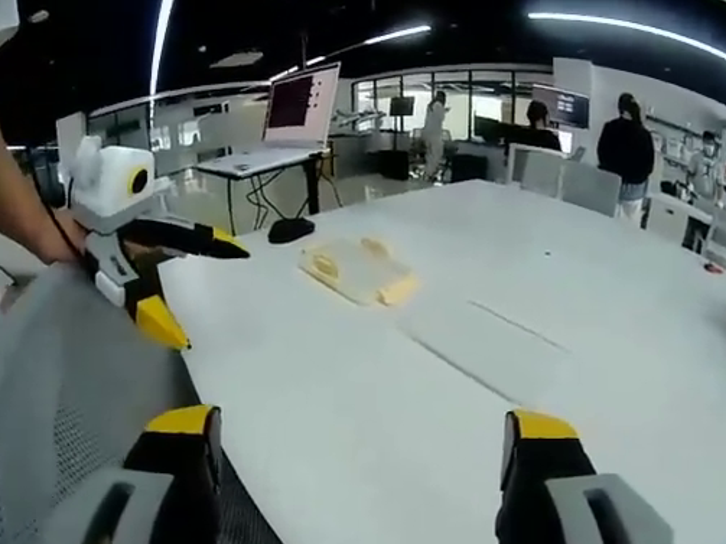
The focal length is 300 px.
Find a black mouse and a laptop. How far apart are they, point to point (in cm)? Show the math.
Black mouse: at (289, 228), depth ≈ 59.3 cm
Laptop: at (302, 98), depth ≈ 76.4 cm
Gap in the image plane ≈ 40.2 cm
Depth gap = 76.4 - 59.3 = 17.1 cm
Straight-line distance = √(gap in the image plane² + depth gap²) = √(40.2² + 17.1²) = 43.7 cm
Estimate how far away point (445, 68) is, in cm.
476.2
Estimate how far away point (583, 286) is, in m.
0.40
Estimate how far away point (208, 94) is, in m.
4.35
